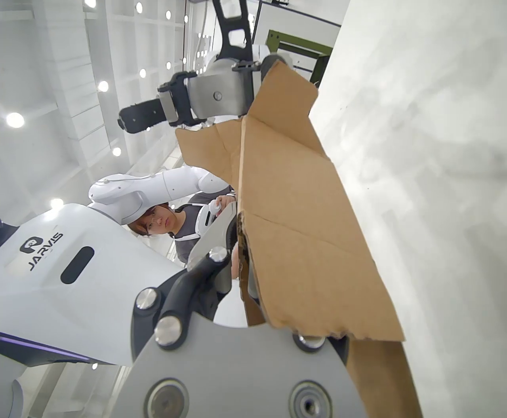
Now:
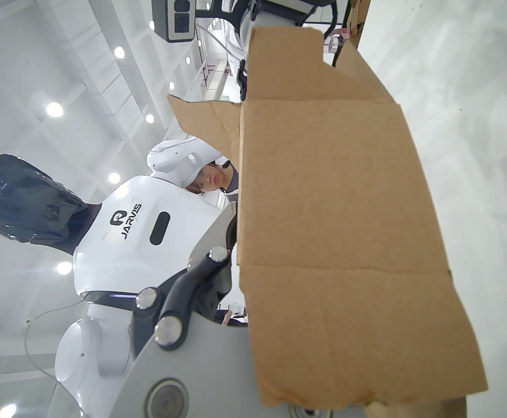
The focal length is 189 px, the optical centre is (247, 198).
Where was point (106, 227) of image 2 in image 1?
[13, 253]
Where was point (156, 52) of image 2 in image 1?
[141, 97]
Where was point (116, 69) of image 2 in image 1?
[95, 99]
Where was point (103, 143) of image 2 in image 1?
[56, 165]
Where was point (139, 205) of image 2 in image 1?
[60, 234]
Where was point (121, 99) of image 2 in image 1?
[91, 128]
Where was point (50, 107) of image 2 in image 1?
[11, 116]
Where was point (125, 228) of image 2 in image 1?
[34, 258]
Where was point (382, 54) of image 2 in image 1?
[320, 137]
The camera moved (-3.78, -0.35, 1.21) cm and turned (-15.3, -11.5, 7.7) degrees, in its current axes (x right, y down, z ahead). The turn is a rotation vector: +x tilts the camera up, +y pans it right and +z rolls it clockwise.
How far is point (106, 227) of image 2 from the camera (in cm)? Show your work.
Same point in image 1: (13, 253)
Lens distortion: too large to triangulate
Depth by eye ≈ 34.7 cm
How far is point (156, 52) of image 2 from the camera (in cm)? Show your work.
Same point in image 1: (141, 97)
Lens distortion: too large to triangulate
Depth by eye ≈ 487.3 cm
